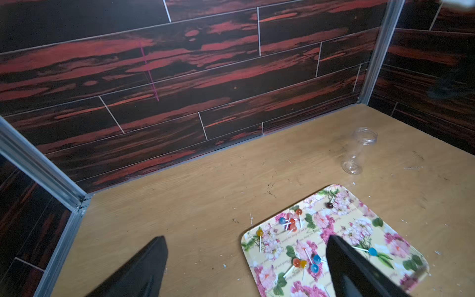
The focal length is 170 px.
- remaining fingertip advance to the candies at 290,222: 21.3 centimetres.
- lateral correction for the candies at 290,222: Right.
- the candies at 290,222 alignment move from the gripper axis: Right: 10.8 centimetres, then down: 22.6 centimetres.
